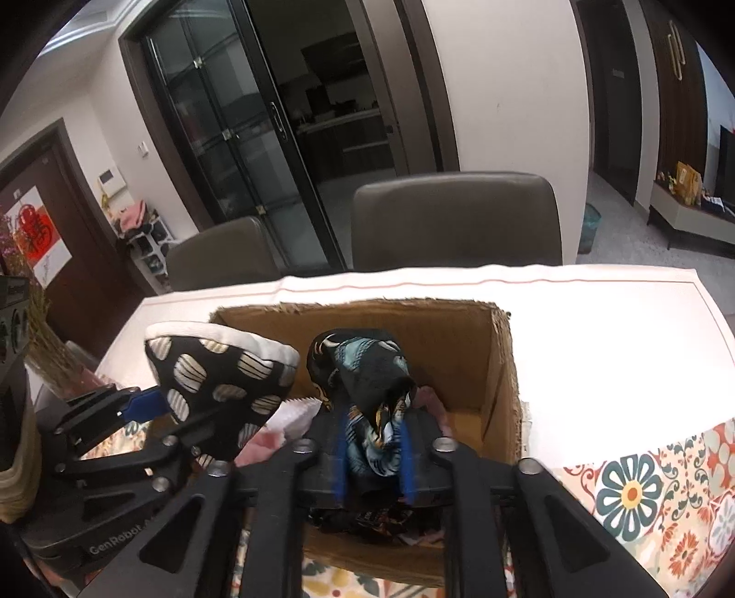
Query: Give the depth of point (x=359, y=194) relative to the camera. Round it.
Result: 18 in.
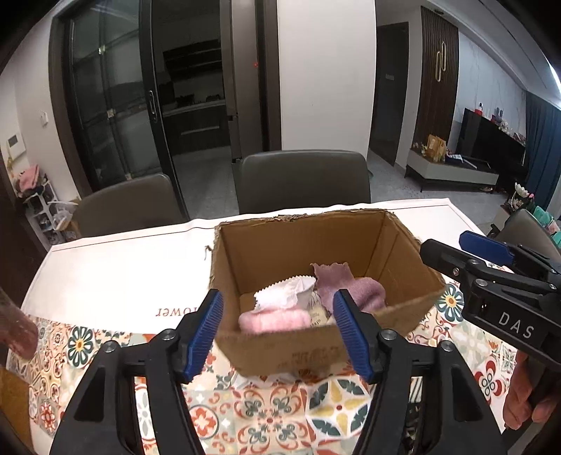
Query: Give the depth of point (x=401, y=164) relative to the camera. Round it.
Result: 91 in.
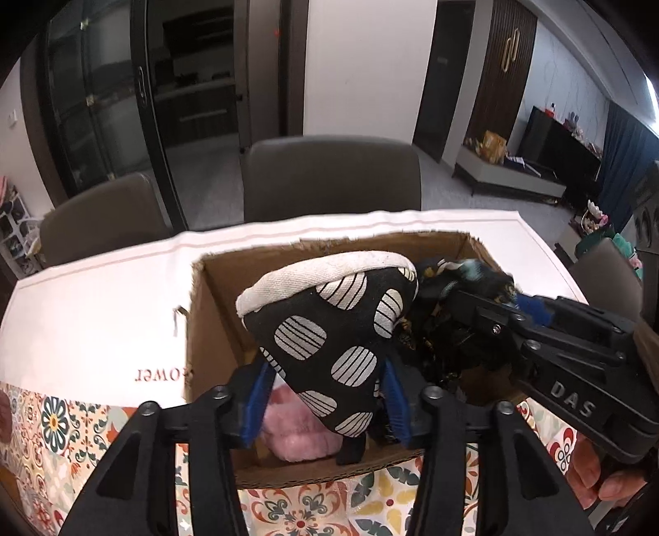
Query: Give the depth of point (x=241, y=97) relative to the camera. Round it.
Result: 40 in.
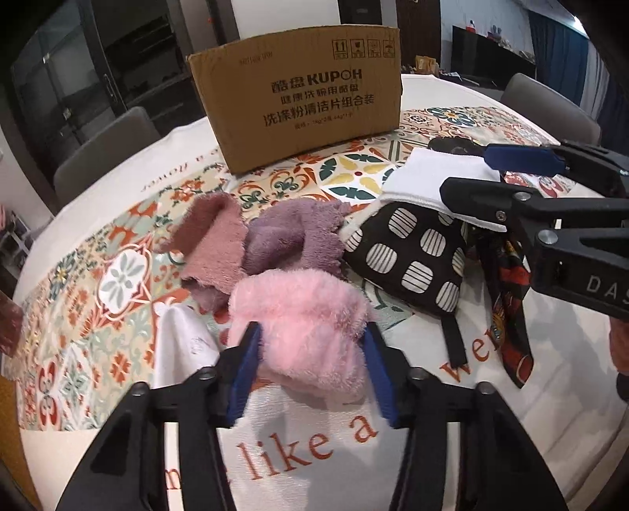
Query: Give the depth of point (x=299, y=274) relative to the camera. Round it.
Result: 4 in.
